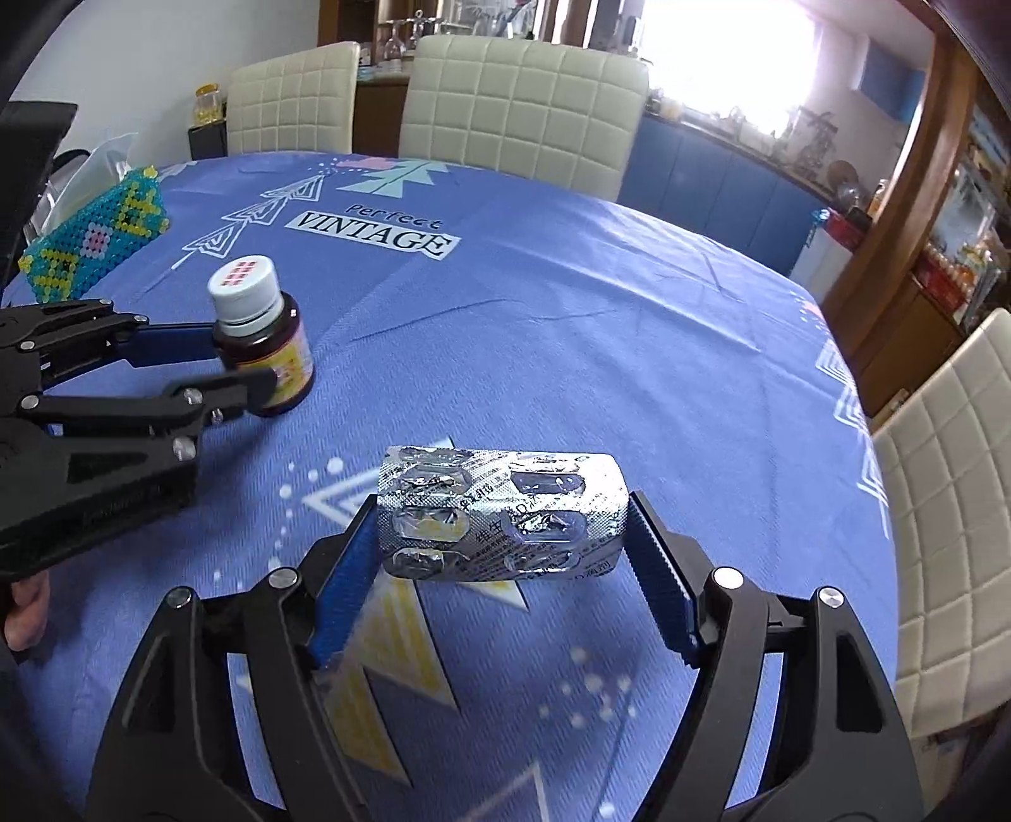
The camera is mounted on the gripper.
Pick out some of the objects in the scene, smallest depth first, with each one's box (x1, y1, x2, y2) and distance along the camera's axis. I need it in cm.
- brown medicine bottle: [207, 255, 315, 416]; 13.8 cm
- cream leather chair: [399, 35, 649, 200]; 45.8 cm
- blue kitchen cabinet: [618, 116, 825, 276]; 218.6 cm

